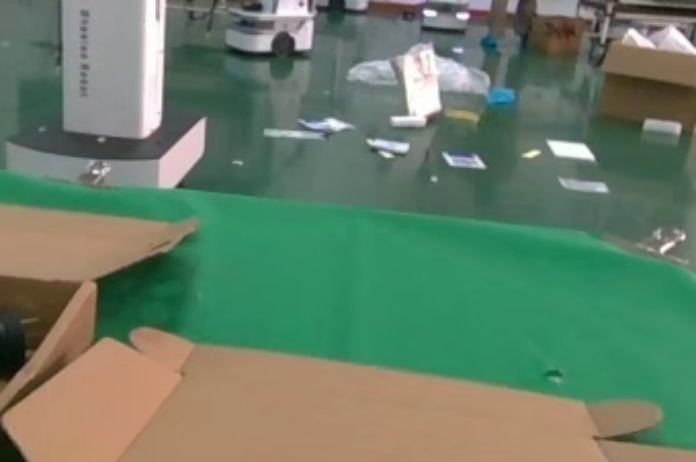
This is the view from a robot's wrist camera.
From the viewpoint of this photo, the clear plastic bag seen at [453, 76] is 502 cm away.
